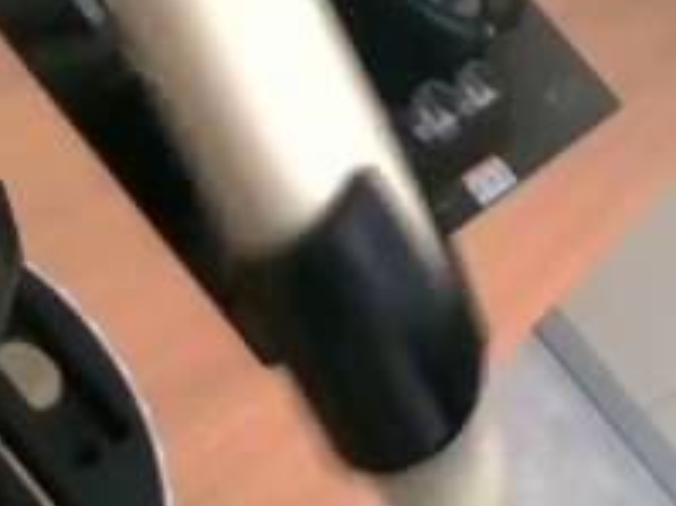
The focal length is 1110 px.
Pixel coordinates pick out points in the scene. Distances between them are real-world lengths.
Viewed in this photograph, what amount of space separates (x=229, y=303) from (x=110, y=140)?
104 mm

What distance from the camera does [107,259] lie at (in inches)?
20.39

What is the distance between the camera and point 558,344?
197.5 centimetres

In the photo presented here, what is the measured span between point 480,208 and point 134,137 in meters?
0.263

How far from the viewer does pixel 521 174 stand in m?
0.807

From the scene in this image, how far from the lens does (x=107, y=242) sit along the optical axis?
52.3 centimetres

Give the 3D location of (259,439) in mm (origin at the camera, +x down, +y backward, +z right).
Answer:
(87, -519, -36)

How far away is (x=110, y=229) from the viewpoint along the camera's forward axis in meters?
0.530

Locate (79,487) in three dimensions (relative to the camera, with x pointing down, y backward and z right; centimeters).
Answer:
(5.5, -25.8, -6.0)

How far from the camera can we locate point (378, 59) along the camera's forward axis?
2.496 feet

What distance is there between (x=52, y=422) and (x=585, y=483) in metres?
1.803

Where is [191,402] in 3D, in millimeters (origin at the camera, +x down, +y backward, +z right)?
(68, -504, -66)

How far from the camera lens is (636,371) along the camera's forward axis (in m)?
1.914

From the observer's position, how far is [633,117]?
3.317 ft

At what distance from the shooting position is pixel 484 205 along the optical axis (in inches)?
29.45
